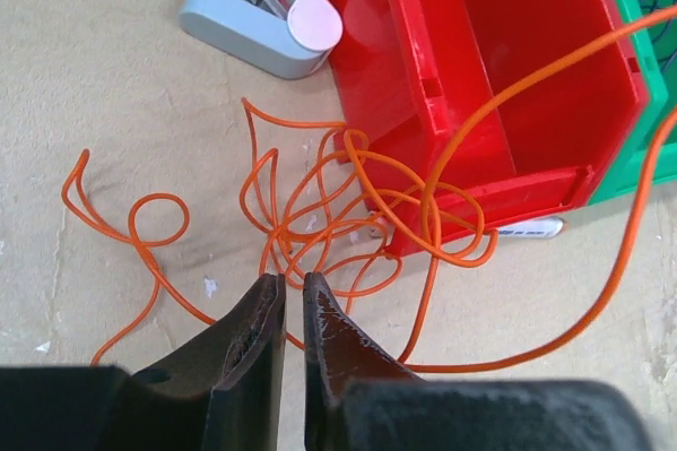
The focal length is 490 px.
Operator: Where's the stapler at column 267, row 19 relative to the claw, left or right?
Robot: left
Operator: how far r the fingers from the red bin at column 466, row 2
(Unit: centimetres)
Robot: 22.2 cm
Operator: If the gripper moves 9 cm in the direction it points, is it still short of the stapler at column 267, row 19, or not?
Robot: yes
